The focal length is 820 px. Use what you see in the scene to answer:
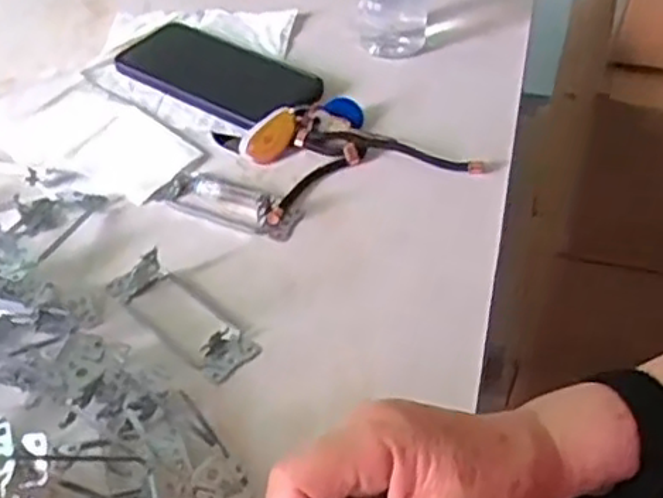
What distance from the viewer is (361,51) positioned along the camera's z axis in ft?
2.18

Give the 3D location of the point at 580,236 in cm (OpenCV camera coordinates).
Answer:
(25.9, -1.2, 86.4)

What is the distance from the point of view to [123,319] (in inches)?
18.94

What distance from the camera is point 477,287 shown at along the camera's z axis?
0.52 meters

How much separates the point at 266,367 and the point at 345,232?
116 mm

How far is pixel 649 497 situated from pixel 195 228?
0.31 metres

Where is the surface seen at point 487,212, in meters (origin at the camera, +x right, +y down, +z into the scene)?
(0.105, -0.024, 0.560)

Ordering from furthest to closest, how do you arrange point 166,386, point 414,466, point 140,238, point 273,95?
point 273,95 > point 140,238 > point 166,386 > point 414,466

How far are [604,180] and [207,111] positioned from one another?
39.7 cm

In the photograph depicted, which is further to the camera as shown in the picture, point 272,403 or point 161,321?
point 161,321

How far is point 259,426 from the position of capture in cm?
42.5

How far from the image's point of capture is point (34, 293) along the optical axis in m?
0.47

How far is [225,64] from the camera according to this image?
66.1 cm

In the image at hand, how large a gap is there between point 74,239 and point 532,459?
1.046 feet

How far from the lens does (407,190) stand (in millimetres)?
560

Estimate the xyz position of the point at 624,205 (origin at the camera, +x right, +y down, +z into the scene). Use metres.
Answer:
(0.289, -0.043, 0.822)

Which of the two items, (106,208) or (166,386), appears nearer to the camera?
(166,386)

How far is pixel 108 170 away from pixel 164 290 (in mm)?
127

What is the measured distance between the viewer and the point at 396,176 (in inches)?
22.22

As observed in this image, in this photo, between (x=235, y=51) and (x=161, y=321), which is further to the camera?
(x=235, y=51)

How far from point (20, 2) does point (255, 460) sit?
1.771ft

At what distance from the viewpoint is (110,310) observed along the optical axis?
486mm

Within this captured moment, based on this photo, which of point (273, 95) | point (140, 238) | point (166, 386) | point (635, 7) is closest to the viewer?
point (166, 386)
